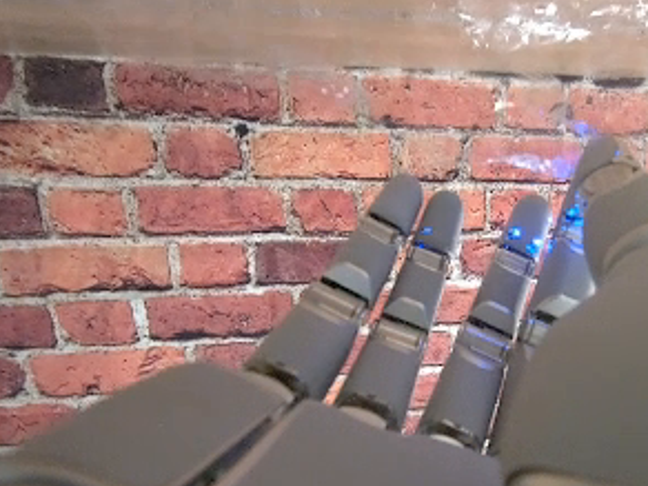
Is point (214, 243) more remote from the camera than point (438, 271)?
Yes.
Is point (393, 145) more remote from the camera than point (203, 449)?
Yes.
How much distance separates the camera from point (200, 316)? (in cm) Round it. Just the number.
78
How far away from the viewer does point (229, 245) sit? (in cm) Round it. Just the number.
76
